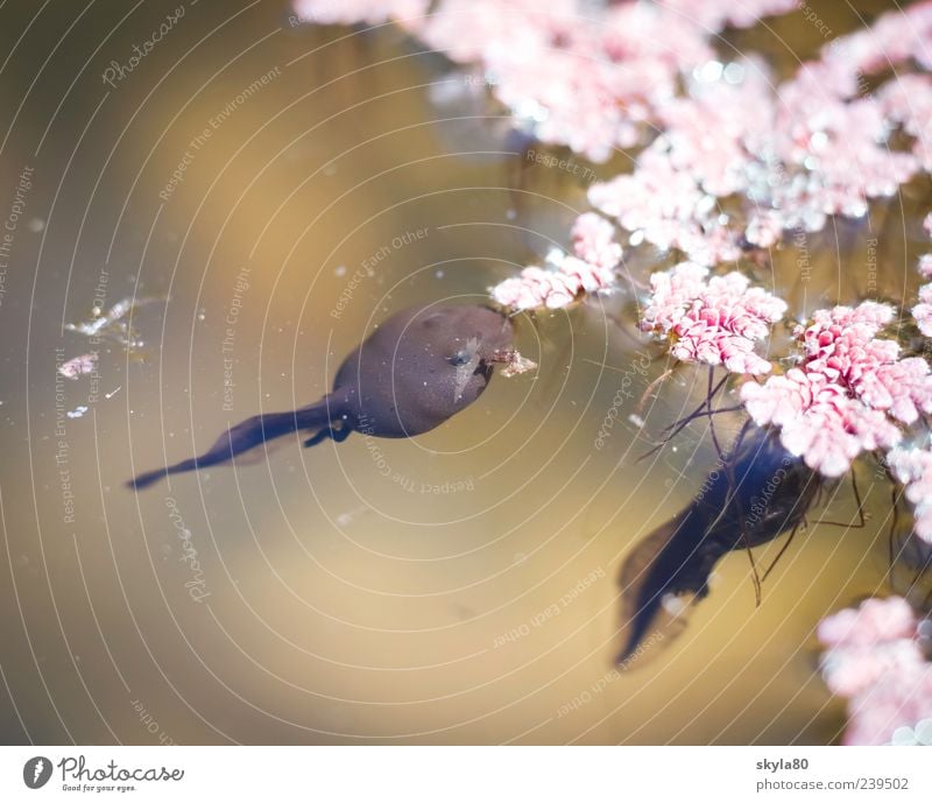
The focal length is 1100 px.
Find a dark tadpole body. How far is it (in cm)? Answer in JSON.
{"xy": [385, 386], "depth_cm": 10.2}
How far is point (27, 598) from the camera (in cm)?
10.2
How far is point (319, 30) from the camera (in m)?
0.102
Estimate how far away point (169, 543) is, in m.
0.102
